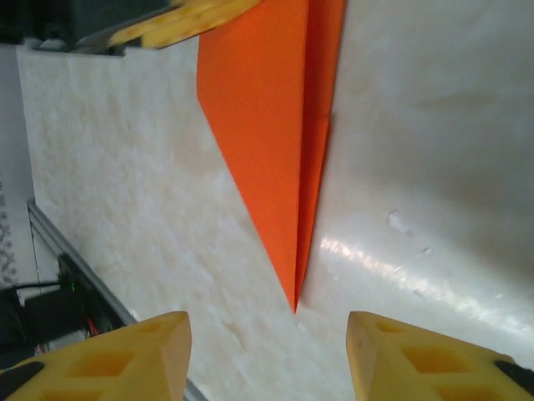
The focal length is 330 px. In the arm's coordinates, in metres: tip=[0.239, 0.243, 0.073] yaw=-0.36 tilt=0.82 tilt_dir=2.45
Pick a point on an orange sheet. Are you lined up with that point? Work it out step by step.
Orange sheet: pixel (265, 77)
Where the gripper would land, going straight down: (375, 266)
Error right in the picture ~ -0.059 m
Error up in the picture ~ 0.081 m
Picture right, in the arm's axes = (cos(yaw), sin(yaw)) = (cos(-0.36), sin(-0.36)) = (0.936, -0.352)
Picture up, in the arm's axes = (-sin(yaw), cos(yaw)) = (0.352, 0.936)
Move = error right * picture right + error up * picture up = -0.059 * (0.936, -0.352) + 0.081 * (0.352, 0.936) = (-0.027, 0.097) m
Target = tip + move = (0.239, 0.243) + (-0.027, 0.097) = (0.212, 0.340) m
Length of the move = sqrt((-0.027)**2 + 0.097**2) = 0.101 m
Lined up (within 0.02 m)? 0.101 >= 0.02, so no
